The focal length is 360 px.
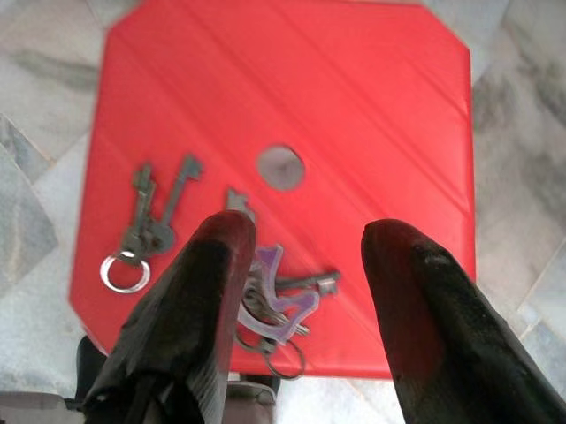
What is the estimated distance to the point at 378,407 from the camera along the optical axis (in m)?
0.630

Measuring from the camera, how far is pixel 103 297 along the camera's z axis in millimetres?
231

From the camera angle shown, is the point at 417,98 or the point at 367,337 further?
the point at 417,98

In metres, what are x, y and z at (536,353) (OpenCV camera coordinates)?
(0.470, 0.264, 0.655)

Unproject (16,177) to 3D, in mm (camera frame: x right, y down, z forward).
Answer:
(-514, -66, 691)

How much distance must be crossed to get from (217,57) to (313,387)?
57.6 centimetres

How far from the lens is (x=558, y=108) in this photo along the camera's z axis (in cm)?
72.0

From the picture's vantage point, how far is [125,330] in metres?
0.061

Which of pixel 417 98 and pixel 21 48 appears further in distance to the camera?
pixel 21 48

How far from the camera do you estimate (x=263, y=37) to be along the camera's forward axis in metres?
0.262

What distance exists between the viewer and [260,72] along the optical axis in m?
0.258

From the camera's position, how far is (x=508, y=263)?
67.7 cm

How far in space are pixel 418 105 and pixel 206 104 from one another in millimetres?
152

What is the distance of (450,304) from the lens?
0.200 ft

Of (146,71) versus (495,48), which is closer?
(146,71)

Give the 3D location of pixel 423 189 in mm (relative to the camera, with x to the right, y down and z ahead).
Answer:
(98, -15, 246)

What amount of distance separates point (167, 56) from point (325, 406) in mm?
612

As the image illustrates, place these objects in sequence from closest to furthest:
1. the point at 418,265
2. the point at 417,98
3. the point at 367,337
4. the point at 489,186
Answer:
1. the point at 418,265
2. the point at 367,337
3. the point at 417,98
4. the point at 489,186

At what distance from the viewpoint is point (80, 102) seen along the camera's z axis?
712 mm

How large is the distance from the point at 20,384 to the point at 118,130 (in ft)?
2.082

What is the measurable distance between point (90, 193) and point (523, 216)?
0.751 m

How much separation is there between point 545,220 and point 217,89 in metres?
0.716

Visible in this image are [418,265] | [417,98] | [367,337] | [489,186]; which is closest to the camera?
[418,265]
